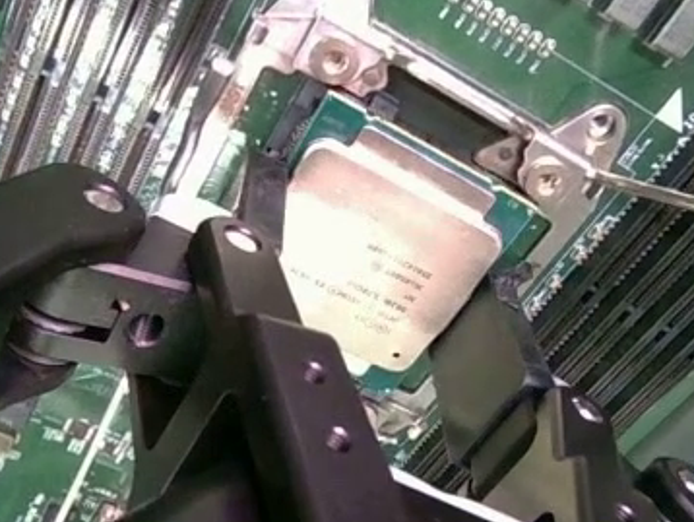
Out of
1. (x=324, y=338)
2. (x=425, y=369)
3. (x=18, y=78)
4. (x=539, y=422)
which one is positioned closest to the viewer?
(x=324, y=338)

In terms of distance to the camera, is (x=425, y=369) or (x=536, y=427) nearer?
(x=536, y=427)

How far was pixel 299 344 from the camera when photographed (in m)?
0.086

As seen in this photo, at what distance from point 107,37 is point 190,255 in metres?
0.053

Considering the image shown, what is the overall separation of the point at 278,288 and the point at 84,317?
26 millimetres

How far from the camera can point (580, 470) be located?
99 millimetres

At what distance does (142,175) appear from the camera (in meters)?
0.151

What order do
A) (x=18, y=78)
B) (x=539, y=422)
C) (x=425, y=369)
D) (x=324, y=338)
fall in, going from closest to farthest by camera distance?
(x=324, y=338) < (x=539, y=422) < (x=18, y=78) < (x=425, y=369)

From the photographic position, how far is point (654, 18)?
0.438ft

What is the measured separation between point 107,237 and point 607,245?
10.6 cm

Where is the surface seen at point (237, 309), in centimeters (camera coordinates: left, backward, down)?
(1.3, -9.1, 0.6)

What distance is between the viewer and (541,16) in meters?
0.138

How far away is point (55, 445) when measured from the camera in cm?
19.1

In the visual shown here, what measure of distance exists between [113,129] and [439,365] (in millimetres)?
78

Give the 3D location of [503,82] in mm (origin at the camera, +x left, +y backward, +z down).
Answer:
(-29, -144, -33)

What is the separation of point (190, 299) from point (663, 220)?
102 mm

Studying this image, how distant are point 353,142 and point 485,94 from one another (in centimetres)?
2.7

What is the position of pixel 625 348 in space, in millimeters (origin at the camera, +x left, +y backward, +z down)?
(-62, -174, 20)

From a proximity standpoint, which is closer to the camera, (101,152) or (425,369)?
(101,152)

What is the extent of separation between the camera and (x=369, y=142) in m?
0.139

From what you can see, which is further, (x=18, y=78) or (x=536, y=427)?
(x=18, y=78)

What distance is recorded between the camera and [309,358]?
0.085 m

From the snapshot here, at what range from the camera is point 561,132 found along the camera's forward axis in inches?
5.83
